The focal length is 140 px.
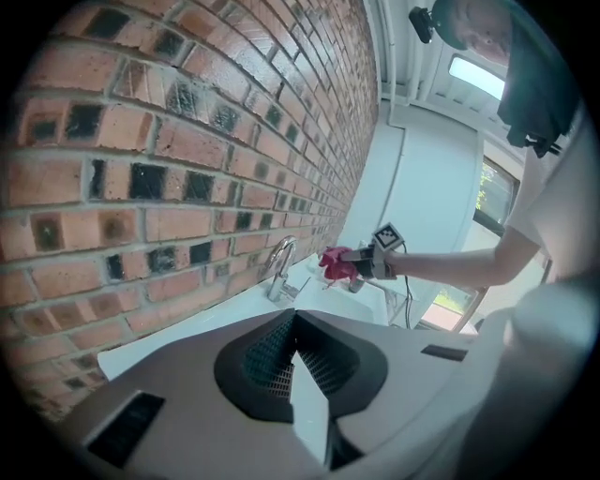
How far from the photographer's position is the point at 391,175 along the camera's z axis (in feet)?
4.480

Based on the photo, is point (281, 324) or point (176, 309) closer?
point (281, 324)

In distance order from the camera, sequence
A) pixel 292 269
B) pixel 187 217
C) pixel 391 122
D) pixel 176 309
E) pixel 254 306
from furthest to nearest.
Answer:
1. pixel 391 122
2. pixel 292 269
3. pixel 254 306
4. pixel 176 309
5. pixel 187 217

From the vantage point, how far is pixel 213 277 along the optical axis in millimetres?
292

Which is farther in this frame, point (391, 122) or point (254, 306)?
point (391, 122)

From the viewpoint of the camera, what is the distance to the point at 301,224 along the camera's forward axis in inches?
23.50

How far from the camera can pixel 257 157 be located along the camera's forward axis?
266mm

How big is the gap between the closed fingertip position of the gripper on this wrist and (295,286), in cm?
51.6

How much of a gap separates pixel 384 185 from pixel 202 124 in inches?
69.02

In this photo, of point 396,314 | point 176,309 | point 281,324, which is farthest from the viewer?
point 396,314

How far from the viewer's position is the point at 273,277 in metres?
0.551

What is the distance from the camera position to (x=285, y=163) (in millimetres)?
349

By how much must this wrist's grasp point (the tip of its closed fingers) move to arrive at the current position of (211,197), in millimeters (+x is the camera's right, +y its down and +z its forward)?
(-159, -123, 111)

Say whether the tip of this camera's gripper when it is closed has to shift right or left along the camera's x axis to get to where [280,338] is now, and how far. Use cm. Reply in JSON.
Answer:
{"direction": "left", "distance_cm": 1.9}

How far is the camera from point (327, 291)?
2.260 feet

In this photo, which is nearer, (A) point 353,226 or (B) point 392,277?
(B) point 392,277

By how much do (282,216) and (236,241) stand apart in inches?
6.94

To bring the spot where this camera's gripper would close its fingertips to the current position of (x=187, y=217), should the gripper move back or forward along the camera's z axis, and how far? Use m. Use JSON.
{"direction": "forward", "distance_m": 0.087}

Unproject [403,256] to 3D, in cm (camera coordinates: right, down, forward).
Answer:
(29.5, 5.4, 33.8)

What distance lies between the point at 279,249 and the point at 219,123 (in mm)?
274

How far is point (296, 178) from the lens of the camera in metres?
0.424

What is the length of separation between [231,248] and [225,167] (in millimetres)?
178

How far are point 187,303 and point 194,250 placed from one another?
129 mm

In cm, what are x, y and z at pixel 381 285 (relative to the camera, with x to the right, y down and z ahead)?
(65.6, 38.3, 98.5)

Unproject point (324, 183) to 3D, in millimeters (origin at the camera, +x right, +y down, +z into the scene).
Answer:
(128, -254, 635)

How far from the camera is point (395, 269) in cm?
34.9

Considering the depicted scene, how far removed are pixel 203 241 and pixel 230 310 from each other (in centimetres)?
22.2
